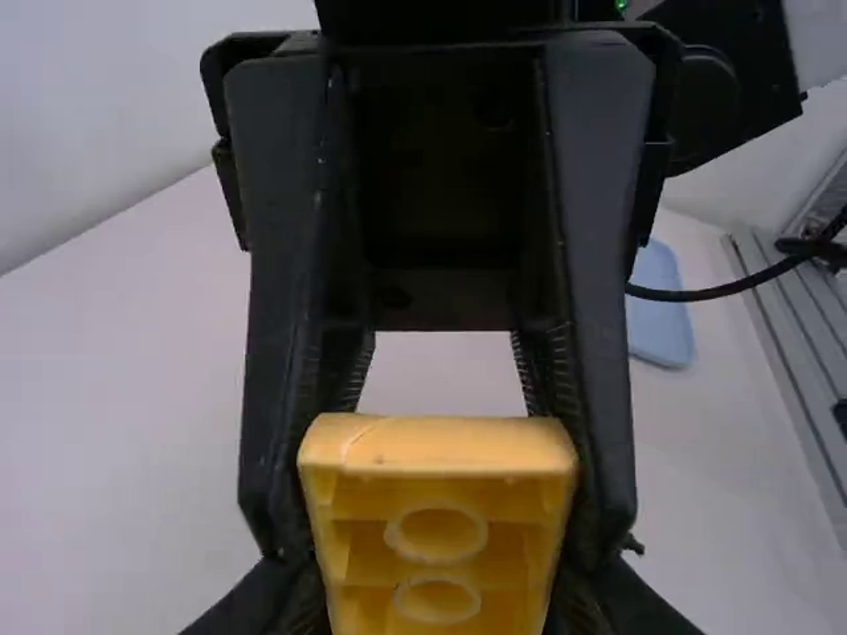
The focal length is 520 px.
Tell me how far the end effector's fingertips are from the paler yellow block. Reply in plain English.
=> About 1.3 inches.
